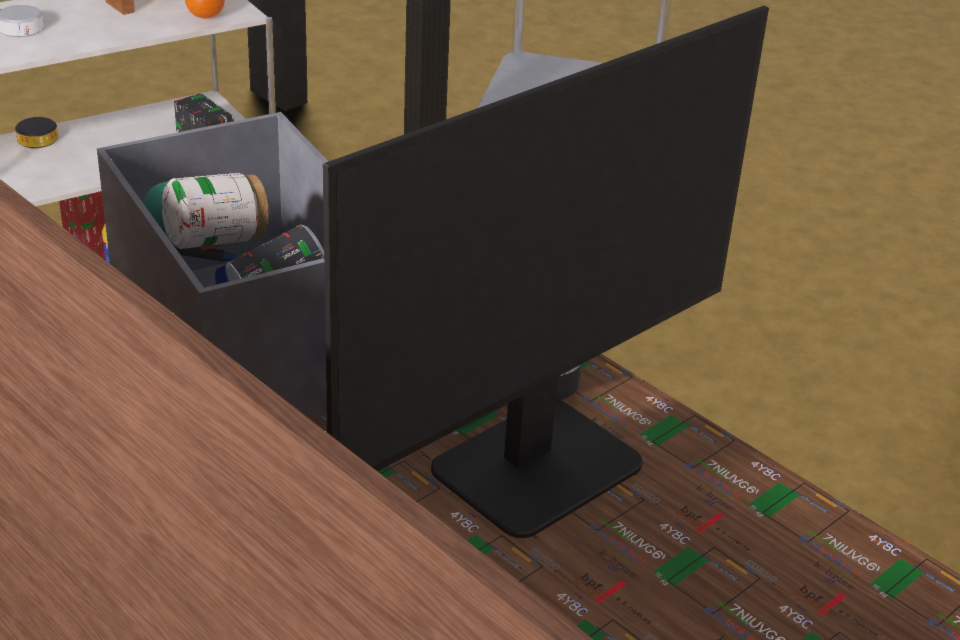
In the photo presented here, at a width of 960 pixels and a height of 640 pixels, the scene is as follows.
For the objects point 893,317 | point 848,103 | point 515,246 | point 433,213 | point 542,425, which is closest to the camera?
point 433,213

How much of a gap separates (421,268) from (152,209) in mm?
566

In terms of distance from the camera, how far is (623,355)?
353.2cm

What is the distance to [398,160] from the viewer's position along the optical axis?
1323 millimetres

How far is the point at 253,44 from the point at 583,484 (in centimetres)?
312.6

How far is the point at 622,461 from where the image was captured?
173.9cm

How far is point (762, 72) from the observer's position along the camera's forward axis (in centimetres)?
494.7

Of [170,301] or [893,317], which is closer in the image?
[170,301]

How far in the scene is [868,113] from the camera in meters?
4.72

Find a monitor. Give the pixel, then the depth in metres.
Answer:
(530,264), 1.534 metres

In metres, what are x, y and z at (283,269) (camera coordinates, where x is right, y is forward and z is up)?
(-0.227, 1.668, 0.058)

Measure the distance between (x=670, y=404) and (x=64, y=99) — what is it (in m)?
3.19

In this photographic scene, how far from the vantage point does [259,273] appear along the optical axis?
67.97 inches

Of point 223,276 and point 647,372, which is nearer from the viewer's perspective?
point 223,276

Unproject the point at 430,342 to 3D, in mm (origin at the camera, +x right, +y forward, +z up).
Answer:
(-51, 1478, -23)

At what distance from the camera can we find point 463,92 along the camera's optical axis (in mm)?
4706

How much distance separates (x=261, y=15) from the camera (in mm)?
2931

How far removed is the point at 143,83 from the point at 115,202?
2913 millimetres
